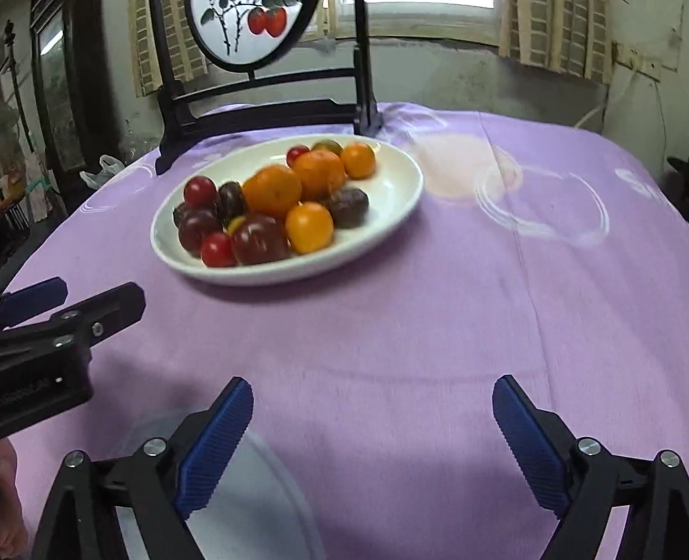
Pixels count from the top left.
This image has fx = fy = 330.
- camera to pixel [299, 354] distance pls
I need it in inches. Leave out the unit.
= 7.5
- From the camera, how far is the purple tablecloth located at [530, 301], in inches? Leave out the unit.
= 7.7
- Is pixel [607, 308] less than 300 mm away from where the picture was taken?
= Yep
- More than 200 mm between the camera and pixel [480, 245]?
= Yep
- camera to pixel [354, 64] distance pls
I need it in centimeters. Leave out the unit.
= 34.8
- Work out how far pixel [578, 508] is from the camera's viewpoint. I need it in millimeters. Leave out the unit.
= 41
